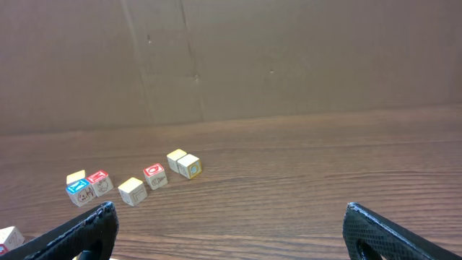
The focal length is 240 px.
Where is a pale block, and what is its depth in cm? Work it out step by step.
Location: (190, 165)
Endpoints: (179, 172), (199, 160)
Size in pixels = √((199 − 179)² + (172 − 160)²) = 23 px
Physical size ≈ 4.3 cm
Depth = focal length × physical size ÷ size in pixels = 240 × 4.3 ÷ 23 = 44.9 cm
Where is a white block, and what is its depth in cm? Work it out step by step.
Location: (99, 181)
Endpoints: (95, 173), (106, 192)
Size in pixels = √((106 − 95)² + (192 − 173)²) = 22 px
Physical size ≈ 3.9 cm
Depth = focal length × physical size ÷ size in pixels = 240 × 3.9 ÷ 22 = 42.5 cm
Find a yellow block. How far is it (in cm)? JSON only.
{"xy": [132, 183], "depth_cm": 38.4}
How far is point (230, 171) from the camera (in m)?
0.431
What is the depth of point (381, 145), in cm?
44.0
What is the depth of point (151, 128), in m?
0.660
